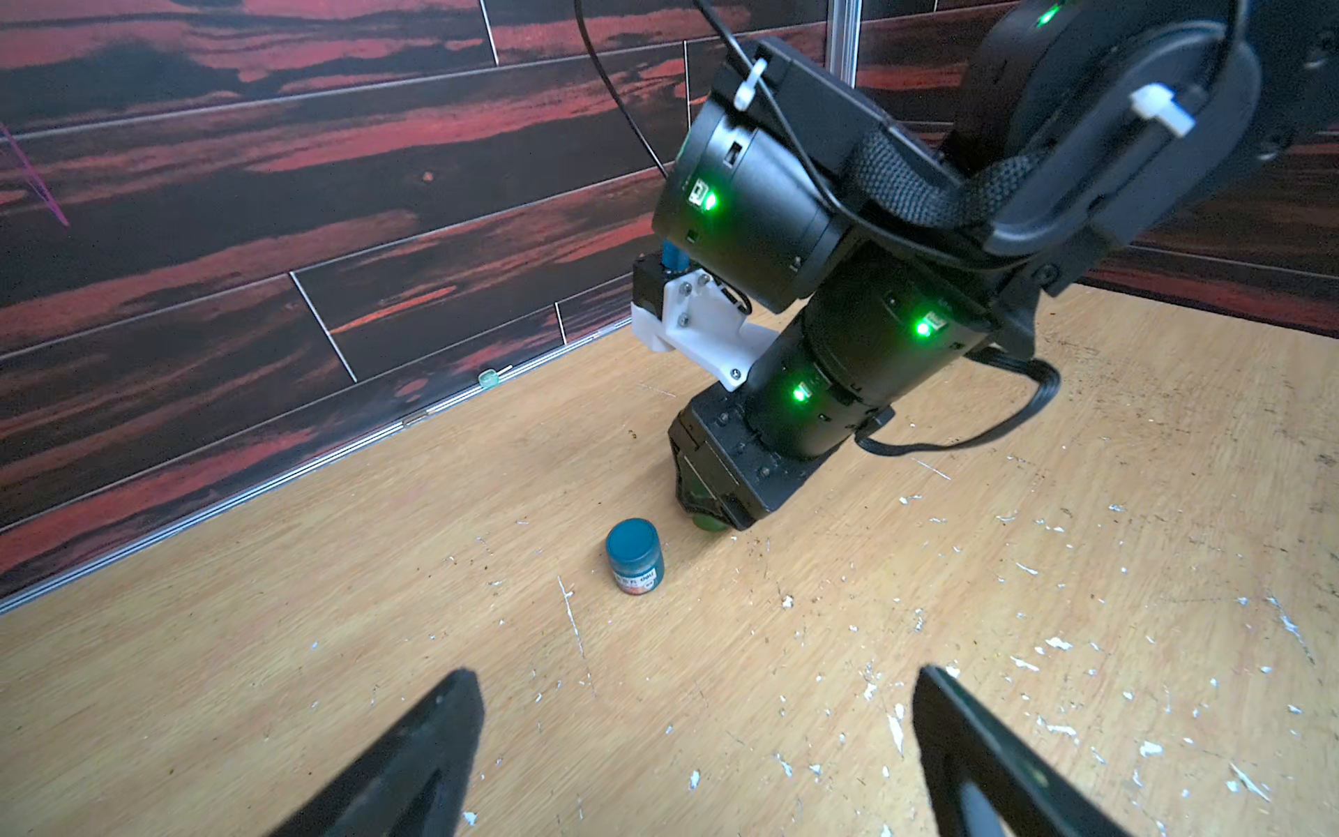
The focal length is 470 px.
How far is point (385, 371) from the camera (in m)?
0.468
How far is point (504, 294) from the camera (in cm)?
51.3
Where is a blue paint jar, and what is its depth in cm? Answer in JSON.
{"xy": [634, 538], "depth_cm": 28.8}
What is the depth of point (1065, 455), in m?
0.353
